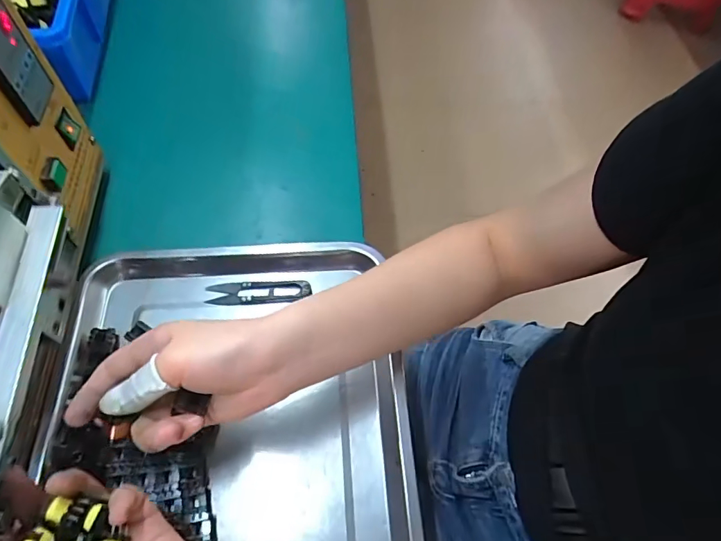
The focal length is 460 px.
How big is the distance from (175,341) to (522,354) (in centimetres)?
35.9

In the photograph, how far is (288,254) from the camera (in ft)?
1.506

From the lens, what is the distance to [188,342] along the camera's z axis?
0.287m

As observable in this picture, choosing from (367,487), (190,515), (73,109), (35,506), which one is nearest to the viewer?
(35,506)

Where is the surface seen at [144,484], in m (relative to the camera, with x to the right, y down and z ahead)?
(-0.166, 0.164, 0.355)

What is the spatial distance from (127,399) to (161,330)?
1.83 inches

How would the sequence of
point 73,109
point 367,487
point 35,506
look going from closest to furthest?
point 35,506
point 367,487
point 73,109

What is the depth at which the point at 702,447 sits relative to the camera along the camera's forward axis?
0.350 metres

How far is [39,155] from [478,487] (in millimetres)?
489

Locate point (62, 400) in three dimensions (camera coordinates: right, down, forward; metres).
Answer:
(-0.258, 0.112, 0.400)

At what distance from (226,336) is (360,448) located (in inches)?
6.84

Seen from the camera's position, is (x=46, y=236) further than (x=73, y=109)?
No

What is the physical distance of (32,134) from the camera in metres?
0.377

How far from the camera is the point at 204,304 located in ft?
1.476

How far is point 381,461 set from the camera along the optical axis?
39.1 cm

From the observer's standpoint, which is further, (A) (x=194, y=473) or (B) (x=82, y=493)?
(A) (x=194, y=473)

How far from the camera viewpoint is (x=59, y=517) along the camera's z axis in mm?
268

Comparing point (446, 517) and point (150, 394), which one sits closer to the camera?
point (150, 394)

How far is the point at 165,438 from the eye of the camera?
0.273m

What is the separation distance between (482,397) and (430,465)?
0.090 metres

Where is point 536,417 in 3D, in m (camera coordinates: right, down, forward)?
(0.159, 0.133, 0.418)

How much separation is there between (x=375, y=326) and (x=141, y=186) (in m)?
0.684

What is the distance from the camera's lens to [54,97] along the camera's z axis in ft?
1.344
